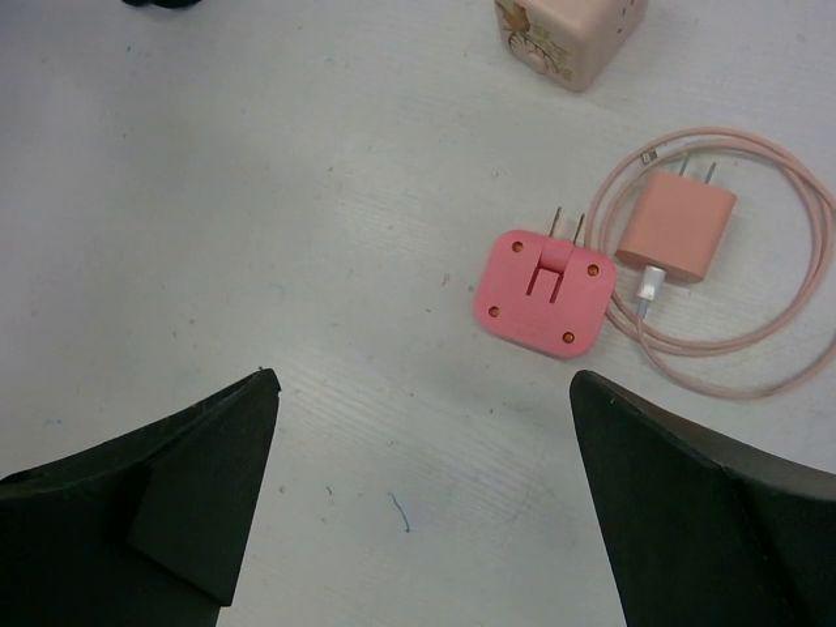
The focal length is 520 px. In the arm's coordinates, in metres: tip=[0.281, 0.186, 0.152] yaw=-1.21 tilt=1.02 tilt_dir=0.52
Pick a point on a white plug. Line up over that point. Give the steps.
White plug: at (564, 39)
Where the gripper would land: (491, 383)
Gap right in the picture ≈ 0.045 m
Gap up in the picture ≈ 0.159 m
Picture right, in the arm's axes = (cos(yaw), sin(yaw)) = (cos(-1.21), sin(-1.21)) = (0.353, -0.936)
Picture up, in the arm's axes = (-sin(yaw), cos(yaw)) = (0.936, 0.353)
Move = gap right × picture right + gap up × picture up = 0.045 × (0.353, -0.936) + 0.159 × (0.936, 0.353) = (0.165, 0.014) m
Goal = tip + move = (0.281, 0.186) + (0.165, 0.014) = (0.446, 0.200) m
Length of the move = √(0.165² + 0.014²) = 0.166 m
Already lined up (within 0.02 m)? 0.166 ≥ 0.02, so no
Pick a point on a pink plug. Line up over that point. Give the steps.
Pink plug: at (546, 288)
Where the gripper would land: (491, 383)
Gap right in the picture ≈ 0.032 m
Gap up in the picture ≈ 0.049 m
Picture right, in the arm's axes = (cos(yaw), sin(yaw)) = (cos(-1.21), sin(-1.21)) = (0.353, -0.936)
Picture up, in the arm's axes = (-sin(yaw), cos(yaw)) = (0.936, 0.353)
Move = gap right × picture right + gap up × picture up = 0.032 × (0.353, -0.936) + 0.049 × (0.936, 0.353) = (0.057, -0.013) m
Goal = tip + move = (0.281, 0.186) + (0.057, -0.013) = (0.338, 0.173) m
Length of the move = √(0.057² + (-0.013)²) = 0.058 m
Already lined up (within 0.02 m)? 0.058 ≥ 0.02, so no
